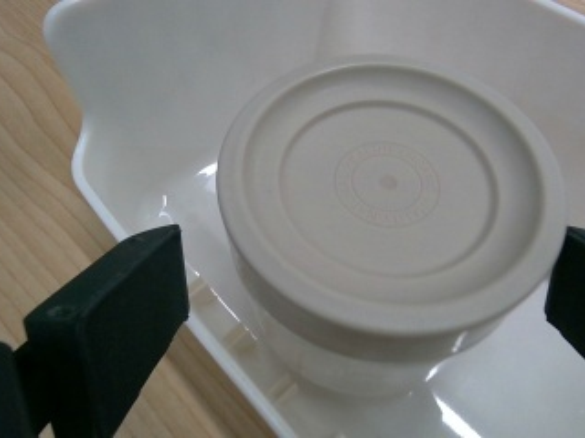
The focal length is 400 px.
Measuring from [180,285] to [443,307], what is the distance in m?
0.054

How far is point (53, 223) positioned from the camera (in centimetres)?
19.6

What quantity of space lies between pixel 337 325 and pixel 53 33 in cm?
12.1

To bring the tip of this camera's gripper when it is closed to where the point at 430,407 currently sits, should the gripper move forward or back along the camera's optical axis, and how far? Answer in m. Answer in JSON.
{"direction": "forward", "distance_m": 0.031}

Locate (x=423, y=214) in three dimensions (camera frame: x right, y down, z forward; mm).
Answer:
(30, -1, 88)

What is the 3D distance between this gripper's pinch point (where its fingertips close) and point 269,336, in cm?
6.5

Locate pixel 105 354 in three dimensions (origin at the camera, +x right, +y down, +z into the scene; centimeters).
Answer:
(-2.9, 2.1, 6.5)

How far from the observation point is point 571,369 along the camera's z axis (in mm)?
145

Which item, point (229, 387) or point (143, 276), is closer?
point (143, 276)

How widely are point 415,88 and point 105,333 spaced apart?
92mm

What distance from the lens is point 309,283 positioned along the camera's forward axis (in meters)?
0.074

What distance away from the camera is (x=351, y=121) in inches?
4.08

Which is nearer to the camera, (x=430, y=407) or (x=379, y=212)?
(x=379, y=212)

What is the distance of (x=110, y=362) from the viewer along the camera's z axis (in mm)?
67

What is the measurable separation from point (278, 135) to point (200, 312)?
9.6cm

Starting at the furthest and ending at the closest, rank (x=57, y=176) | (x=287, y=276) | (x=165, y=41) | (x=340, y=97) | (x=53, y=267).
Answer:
(x=57, y=176) > (x=53, y=267) > (x=165, y=41) > (x=340, y=97) > (x=287, y=276)

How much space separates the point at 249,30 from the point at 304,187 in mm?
116

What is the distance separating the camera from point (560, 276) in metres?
0.081

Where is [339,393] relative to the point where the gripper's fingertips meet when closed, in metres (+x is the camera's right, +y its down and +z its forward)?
(-0.002, 0.059, 0.036)

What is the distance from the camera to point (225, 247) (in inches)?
7.16

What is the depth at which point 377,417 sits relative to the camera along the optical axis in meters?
0.142

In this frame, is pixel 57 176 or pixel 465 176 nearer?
pixel 465 176

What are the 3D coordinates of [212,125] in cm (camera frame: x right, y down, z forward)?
(-3.8, -4.5, 19.5)

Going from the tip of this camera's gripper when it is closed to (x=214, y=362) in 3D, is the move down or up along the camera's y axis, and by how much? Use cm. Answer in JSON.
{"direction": "down", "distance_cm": 4.9}

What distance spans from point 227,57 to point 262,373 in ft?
0.441

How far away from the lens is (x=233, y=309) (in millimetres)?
167

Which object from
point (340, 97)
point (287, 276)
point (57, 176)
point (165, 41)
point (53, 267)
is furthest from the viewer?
point (57, 176)
